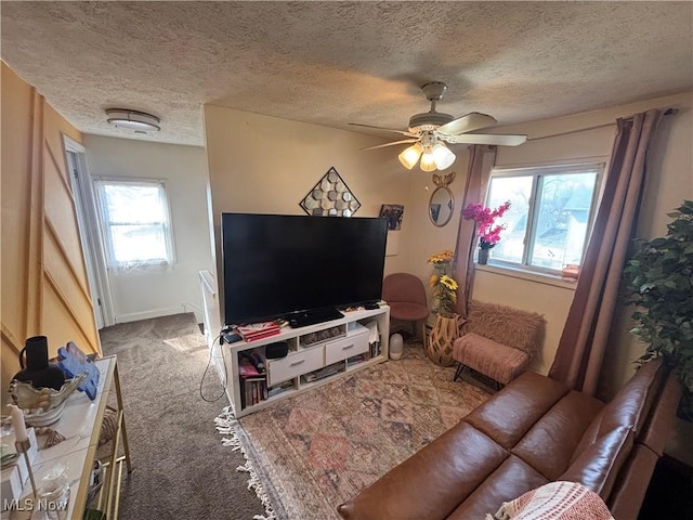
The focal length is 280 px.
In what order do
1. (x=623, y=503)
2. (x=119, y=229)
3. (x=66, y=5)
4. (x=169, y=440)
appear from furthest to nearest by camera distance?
(x=119, y=229)
(x=169, y=440)
(x=66, y=5)
(x=623, y=503)

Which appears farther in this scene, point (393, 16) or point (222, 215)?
point (222, 215)

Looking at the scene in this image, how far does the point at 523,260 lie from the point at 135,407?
141 inches

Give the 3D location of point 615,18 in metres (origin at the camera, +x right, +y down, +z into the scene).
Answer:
(1.01, -0.90, 1.04)

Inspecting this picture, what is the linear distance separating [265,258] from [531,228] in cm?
239

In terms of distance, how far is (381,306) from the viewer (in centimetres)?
288

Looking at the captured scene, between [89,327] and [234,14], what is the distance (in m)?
2.78

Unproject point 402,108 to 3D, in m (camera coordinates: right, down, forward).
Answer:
(0.42, -1.15, 2.10)

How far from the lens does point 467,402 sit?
2.35m

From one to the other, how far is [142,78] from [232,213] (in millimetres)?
896

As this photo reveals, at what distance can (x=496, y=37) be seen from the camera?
3.84 ft

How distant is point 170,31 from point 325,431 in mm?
2436

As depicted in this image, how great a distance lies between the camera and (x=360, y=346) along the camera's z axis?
2.72 meters

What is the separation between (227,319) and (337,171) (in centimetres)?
172

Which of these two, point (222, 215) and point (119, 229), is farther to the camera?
point (119, 229)

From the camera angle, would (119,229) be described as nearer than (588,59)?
No

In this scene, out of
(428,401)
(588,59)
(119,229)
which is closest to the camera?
(588,59)

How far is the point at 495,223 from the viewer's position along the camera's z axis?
9.03 ft

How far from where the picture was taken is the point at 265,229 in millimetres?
2150

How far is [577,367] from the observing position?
2.07 m

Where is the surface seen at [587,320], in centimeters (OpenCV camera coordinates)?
(176, 44, 202)

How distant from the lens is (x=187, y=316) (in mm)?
3934

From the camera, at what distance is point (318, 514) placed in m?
1.47
